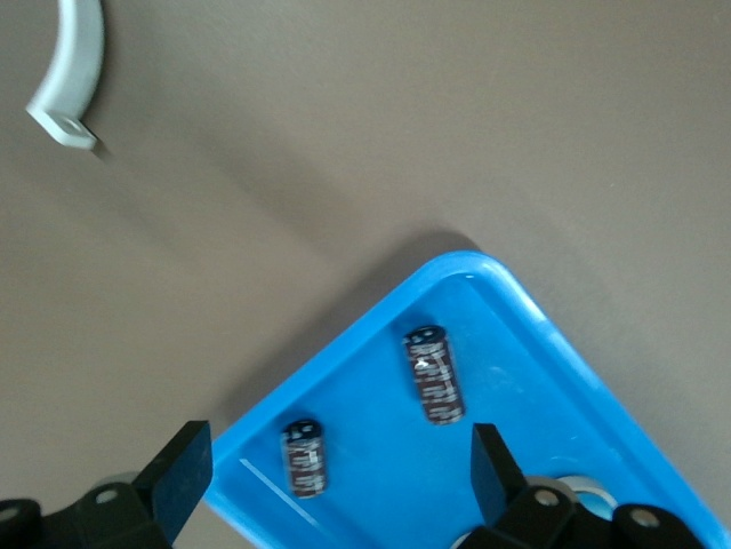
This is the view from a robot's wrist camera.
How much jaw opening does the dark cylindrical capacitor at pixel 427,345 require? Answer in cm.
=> ~2.6 cm
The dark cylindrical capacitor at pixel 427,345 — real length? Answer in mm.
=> ~64 mm
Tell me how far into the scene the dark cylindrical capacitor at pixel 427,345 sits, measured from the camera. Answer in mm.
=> ~274 mm
